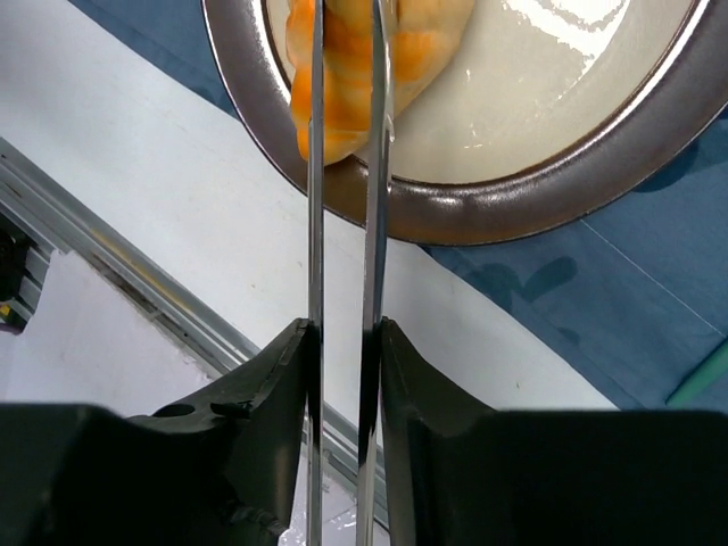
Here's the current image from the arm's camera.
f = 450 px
How far from the point at <683, 375> is the point at <233, 432>?
[A] 5.4 inches
[B] 3.4 inches
[C] 13.6 inches
[D] 8.6 inches
Answer:
[D]
I need to know: is the point at <585, 356> over 21 inches from the camera?
[A] No
[B] Yes
Answer:
[A]
the depth at the point at <233, 432>?
[A] 0.3 inches
[B] 0.6 inches
[C] 2.4 inches
[D] 1.2 inches
Answer:
[C]
How far is the point at <280, 34> from the point at <469, 151>?
[A] 6.5 inches
[B] 4.1 inches
Answer:
[B]
How much distance separates the camera from the point at <272, 156>?
[A] 8.3 inches
[B] 3.6 inches
[C] 12.7 inches
[D] 5.5 inches
Answer:
[A]
Quick sanity check: the point at <280, 34> more than 10 inches out from the camera?
[A] Yes
[B] No
Answer:
[B]
Could you estimate how far the point at <683, 375> is from the camera?
[A] 8.0 inches
[B] 15.2 inches
Answer:
[A]
